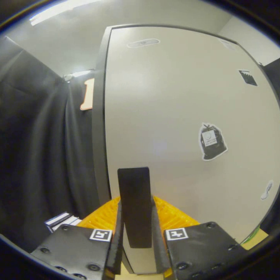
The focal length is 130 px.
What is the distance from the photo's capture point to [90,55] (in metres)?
1.03

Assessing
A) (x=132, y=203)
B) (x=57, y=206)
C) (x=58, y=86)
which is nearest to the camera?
(x=132, y=203)

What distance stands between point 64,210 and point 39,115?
747mm

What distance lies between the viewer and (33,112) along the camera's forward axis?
56.7 cm

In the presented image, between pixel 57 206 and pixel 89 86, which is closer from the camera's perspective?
pixel 57 206

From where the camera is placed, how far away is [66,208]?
64.3cm

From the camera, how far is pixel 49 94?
0.69 meters

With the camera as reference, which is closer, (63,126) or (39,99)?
(39,99)

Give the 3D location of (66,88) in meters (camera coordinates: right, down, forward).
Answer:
(-0.630, -0.517, 0.881)

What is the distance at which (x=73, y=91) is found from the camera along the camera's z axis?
2.901 ft

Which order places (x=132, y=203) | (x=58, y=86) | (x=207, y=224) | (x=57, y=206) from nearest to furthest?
(x=207, y=224) < (x=132, y=203) < (x=57, y=206) < (x=58, y=86)

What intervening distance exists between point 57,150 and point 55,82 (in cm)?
61.7

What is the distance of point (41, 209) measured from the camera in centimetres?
48.1

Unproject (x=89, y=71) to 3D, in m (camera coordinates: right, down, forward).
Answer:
(-0.452, -0.725, 0.931)

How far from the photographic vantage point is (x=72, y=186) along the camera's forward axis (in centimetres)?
73.7

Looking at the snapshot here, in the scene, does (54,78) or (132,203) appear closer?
(132,203)

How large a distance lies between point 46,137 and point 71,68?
950 mm

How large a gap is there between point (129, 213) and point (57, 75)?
1.17 meters

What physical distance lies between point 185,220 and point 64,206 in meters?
0.89

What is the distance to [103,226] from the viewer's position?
0.243 feet

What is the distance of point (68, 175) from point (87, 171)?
0.17 metres

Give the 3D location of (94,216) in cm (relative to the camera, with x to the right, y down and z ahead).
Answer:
(-4.0, 7.8, 8.9)

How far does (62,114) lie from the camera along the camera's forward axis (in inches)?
32.22
